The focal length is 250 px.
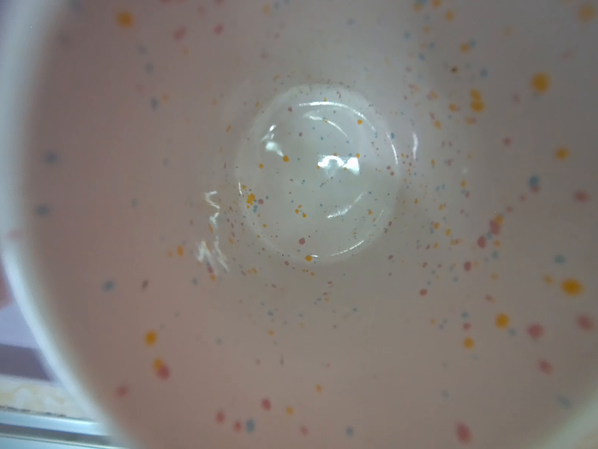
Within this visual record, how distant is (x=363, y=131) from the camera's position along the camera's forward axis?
12.0 centimetres

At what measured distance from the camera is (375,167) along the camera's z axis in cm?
12.3

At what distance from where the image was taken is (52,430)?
0.162m

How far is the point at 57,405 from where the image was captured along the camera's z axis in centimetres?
15.6

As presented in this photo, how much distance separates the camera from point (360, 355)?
75 millimetres

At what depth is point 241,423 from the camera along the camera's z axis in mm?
56

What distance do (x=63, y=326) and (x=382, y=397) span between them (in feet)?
0.221

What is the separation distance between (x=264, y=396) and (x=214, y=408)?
1.2 cm

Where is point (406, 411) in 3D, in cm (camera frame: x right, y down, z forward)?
(2.5, 4.0, 5.8)

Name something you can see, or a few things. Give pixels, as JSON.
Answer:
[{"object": "speckled white mug", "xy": [317, 175]}]

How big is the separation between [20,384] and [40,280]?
175 millimetres

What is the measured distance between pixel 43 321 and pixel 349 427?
0.062 m

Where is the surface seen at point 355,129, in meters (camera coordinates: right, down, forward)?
(0.028, -0.044, 0.120)

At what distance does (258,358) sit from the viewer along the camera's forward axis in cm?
7.1

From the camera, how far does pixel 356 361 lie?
0.269 feet
